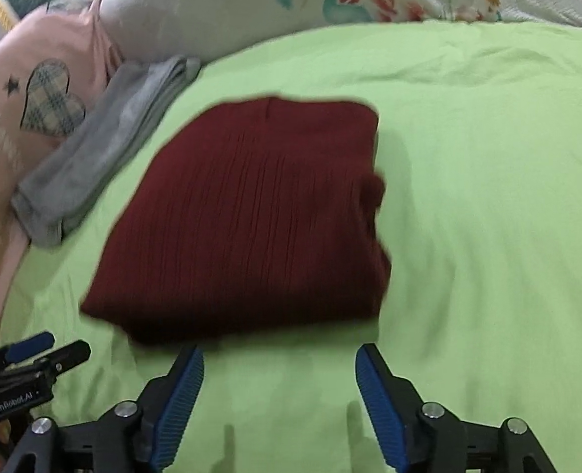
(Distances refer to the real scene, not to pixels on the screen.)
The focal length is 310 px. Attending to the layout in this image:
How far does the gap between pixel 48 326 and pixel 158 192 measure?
0.26 m

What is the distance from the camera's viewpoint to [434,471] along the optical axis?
47 millimetres

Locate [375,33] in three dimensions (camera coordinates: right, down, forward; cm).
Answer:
(14.5, -35.0, 42.2)

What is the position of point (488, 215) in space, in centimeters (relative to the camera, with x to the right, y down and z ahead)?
(14.7, -2.0, 19.2)

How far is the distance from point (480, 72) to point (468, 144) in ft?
0.51

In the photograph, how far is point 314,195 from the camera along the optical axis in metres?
0.18

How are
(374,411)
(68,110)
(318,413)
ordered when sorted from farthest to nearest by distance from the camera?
(68,110) > (318,413) > (374,411)

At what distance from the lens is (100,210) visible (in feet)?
1.41

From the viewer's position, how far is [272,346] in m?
0.18

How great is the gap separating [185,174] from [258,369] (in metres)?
0.15

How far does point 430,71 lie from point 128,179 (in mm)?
481

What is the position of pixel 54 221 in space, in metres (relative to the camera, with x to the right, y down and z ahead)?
(-0.399, -0.038, 0.403)

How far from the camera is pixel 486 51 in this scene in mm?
294

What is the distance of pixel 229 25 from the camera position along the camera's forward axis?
0.52 m

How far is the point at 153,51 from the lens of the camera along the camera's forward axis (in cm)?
60.0

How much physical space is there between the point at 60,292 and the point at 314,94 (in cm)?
43.6

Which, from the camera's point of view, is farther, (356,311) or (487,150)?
(487,150)

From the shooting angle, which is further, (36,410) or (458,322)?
(36,410)

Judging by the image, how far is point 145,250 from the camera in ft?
0.63

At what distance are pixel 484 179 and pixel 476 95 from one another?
0.495 ft

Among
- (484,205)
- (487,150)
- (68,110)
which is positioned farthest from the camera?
(68,110)

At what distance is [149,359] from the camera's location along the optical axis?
8.13 inches
